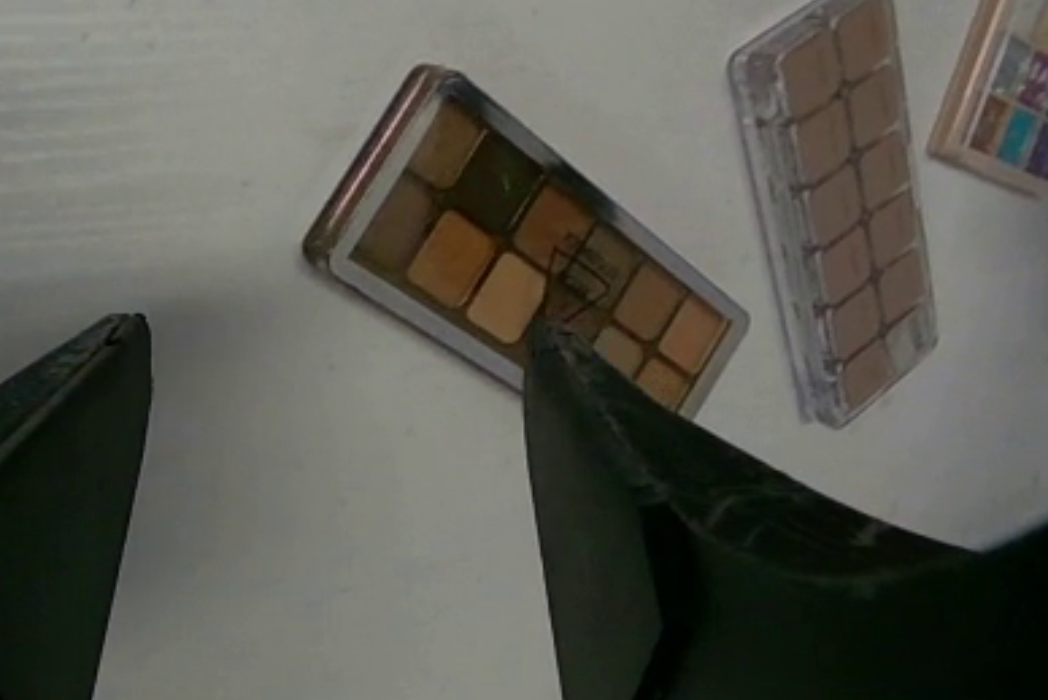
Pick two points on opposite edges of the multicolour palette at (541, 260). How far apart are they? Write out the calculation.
Physical size ≈ 5.1 cm
Endpoints: (476, 362), (590, 185)
Size in pixels = √((590 − 476)² + (362 − 185)²) = 211 px
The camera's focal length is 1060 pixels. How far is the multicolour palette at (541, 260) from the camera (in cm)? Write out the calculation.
Distance from the camera = focal length × physical size / size in pixels = 1060 × 5.1 / 211 = 25.6 cm
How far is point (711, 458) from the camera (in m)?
0.093
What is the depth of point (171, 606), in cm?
24.0
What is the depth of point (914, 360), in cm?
34.0
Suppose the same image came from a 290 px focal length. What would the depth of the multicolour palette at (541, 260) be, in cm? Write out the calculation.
Distance from the camera = focal length × physical size / size in pixels = 290 × 5.1 / 211 = 7.0 cm
